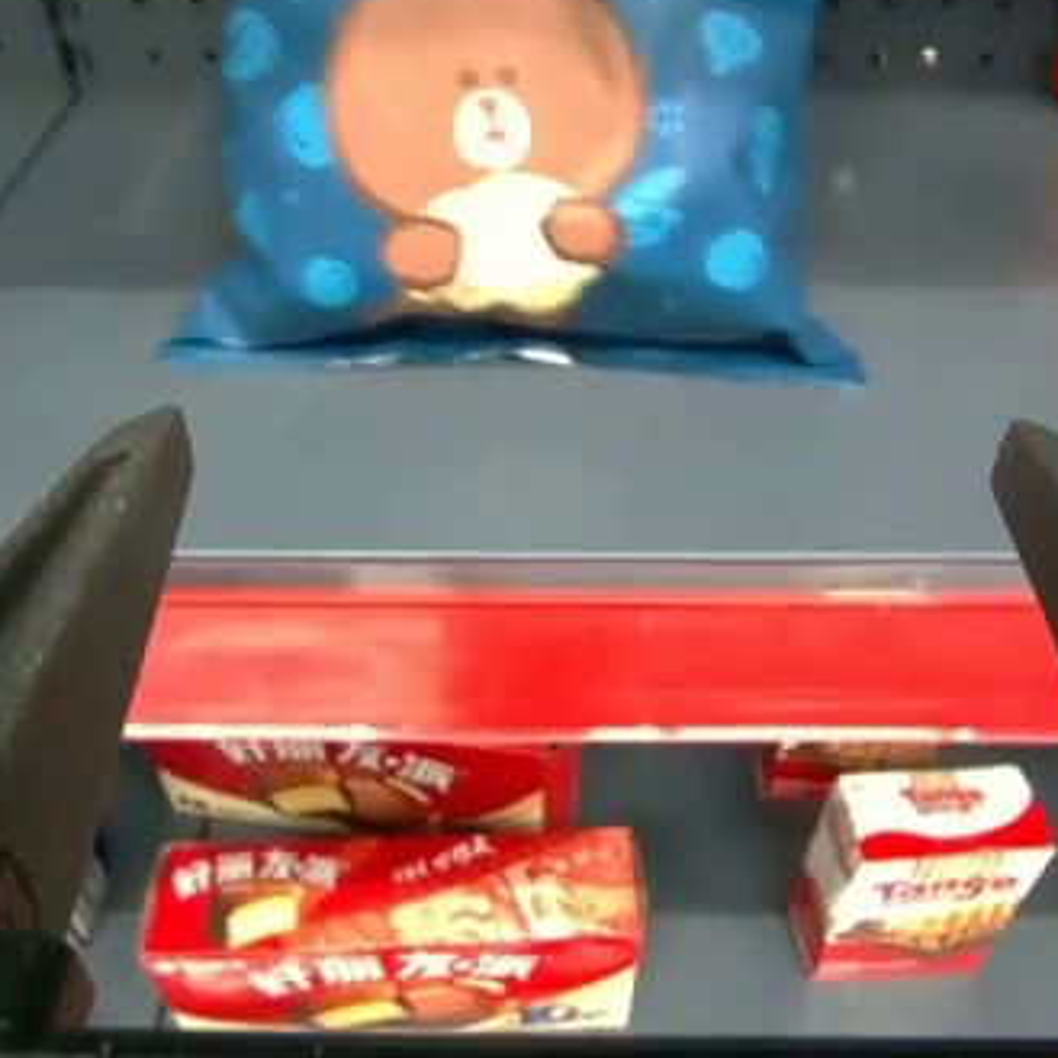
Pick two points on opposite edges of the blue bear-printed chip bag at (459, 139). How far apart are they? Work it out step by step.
True size ≈ 16.6 cm
Edges: (226, 139), (802, 139)
Apparent size = 802 - 226 = 576 px
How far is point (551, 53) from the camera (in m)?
0.272
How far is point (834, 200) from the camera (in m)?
0.404
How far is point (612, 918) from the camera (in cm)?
50.3
